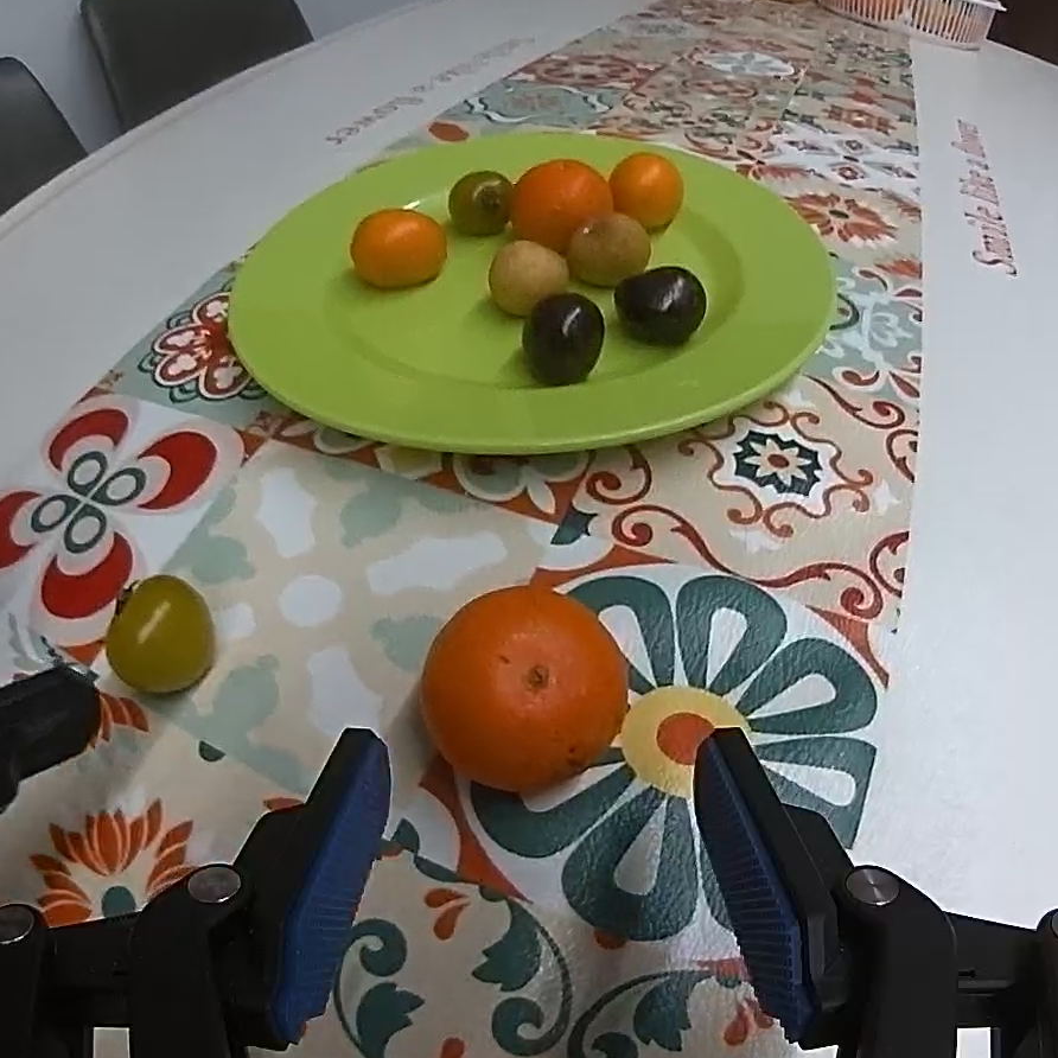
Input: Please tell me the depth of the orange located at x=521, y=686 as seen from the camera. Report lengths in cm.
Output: 13.0 cm
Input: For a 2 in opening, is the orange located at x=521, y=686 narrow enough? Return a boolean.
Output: True
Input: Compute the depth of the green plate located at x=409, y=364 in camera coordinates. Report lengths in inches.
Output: 8.9 in
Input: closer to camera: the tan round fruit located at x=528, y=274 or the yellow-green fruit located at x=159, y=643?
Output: The yellow-green fruit
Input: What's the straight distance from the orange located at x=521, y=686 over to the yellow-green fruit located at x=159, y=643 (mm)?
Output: 86 mm
